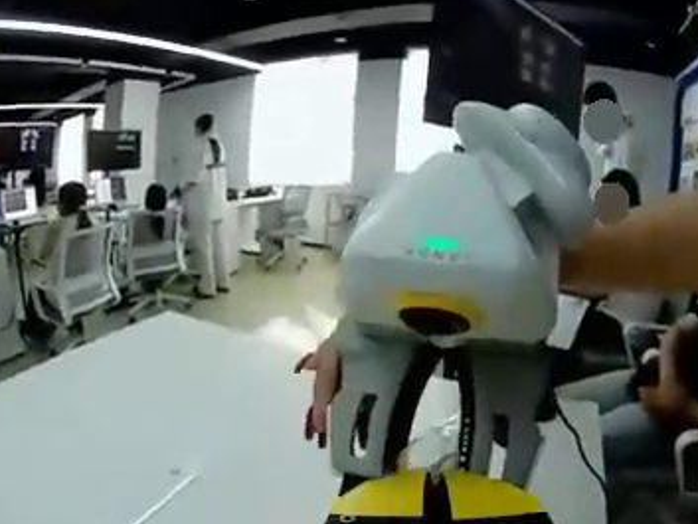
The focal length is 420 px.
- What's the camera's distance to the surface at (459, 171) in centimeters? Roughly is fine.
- 12 centimetres
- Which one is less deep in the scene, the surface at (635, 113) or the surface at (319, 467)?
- The surface at (319, 467)
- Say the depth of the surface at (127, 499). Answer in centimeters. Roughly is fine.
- 48 centimetres
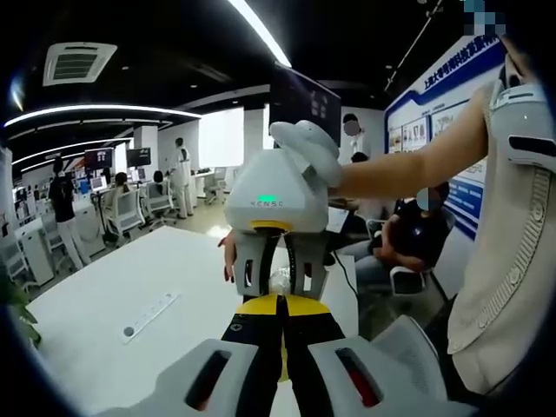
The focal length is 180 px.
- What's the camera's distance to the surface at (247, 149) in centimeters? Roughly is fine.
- 491 centimetres
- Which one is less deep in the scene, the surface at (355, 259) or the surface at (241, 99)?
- The surface at (355, 259)
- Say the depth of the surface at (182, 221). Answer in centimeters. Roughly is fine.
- 323 centimetres
